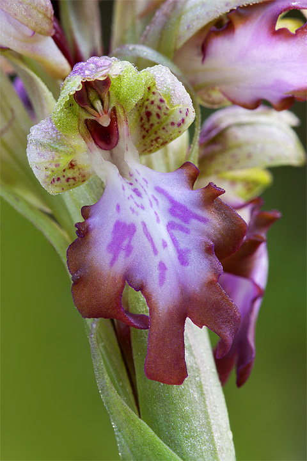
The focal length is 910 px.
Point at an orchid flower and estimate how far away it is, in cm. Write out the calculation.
Location: (137, 208)
Opposite edges: (89, 59), (186, 374)
Size in the image = √((186 − 89)² + (374 − 59)²) = 330 px
True size ≈ 3.9 cm
Distance = focal length × true size ÷ size in the image = 910 × 3.9 ÷ 330 = 10.8 cm
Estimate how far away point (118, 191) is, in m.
0.109
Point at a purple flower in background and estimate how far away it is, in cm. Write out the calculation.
Location: (246, 289)
Opposite edges: (237, 385), (259, 198)
Size in the image = √((259 − 237)² + (385 − 198)²) = 188 px
True size ≈ 2.7 cm
Distance = focal length × true size ÷ size in the image = 910 × 2.7 ÷ 188 = 13.1 cm
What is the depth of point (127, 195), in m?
0.109
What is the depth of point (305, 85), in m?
0.118
